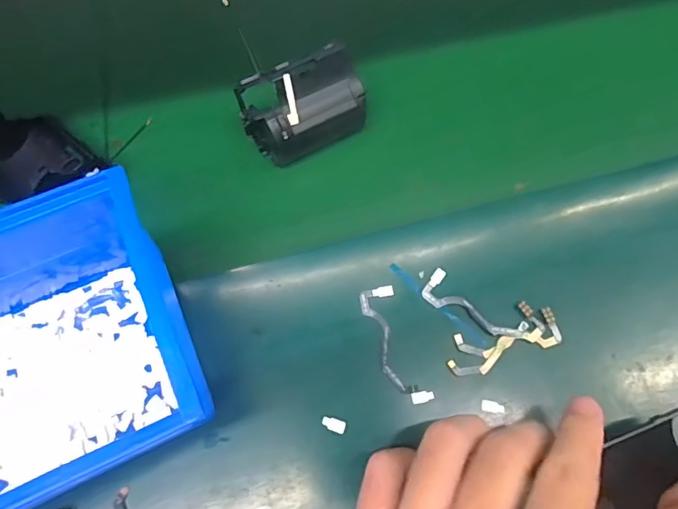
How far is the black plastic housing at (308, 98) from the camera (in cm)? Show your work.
Endpoints: (245, 131), (359, 78)
Physical size ≈ 7.6 cm
Apparent size = √((359 − 245)² + (131 − 78)²) = 126 px
Focal length ≈ 490 px
Depth = focal length × physical size ÷ apparent size = 490 × 7.6 ÷ 126 = 29.6 cm
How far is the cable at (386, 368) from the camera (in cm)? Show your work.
Endpoints: (372, 289), (416, 405)
Physical size ≈ 6.1 cm
Apparent size = √((416 − 372)² + (405 − 289)²) = 124 px
Depth = focal length × physical size ÷ apparent size = 490 × 6.1 ÷ 124 = 24.1 cm
